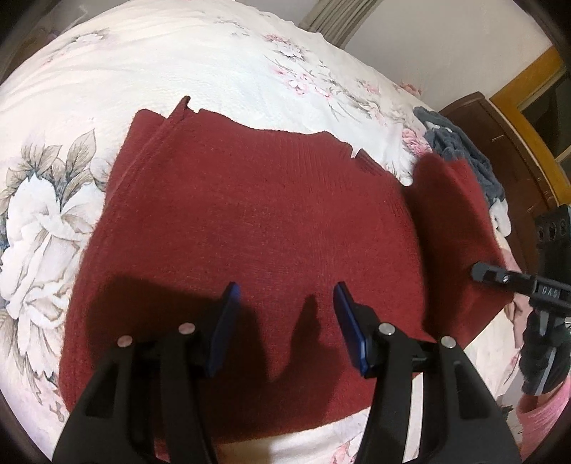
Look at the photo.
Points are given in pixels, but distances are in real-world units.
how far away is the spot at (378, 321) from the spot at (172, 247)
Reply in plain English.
My estimate is 4.8 inches.

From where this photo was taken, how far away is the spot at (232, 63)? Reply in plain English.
Somewhere near 12.5 inches.

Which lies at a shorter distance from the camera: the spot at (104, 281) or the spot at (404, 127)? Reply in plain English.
Looks like the spot at (104, 281).

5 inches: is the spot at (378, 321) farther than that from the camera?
No

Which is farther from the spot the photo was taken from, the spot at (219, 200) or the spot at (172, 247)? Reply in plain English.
The spot at (219, 200), it's more distant.

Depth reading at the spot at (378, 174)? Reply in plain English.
About 11.5 inches from the camera.

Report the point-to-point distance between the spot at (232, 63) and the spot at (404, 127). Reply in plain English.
Roughly 21.7 inches in a straight line.

